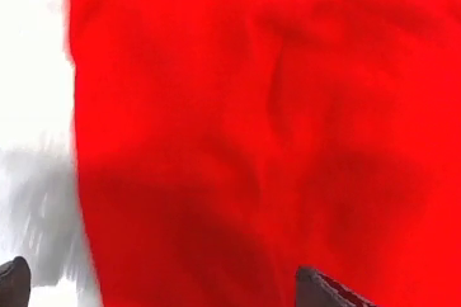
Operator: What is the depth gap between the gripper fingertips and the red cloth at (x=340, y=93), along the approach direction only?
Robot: 5.6 centimeters or so.
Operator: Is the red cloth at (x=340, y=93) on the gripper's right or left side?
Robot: For the red cloth at (x=340, y=93), it's right.
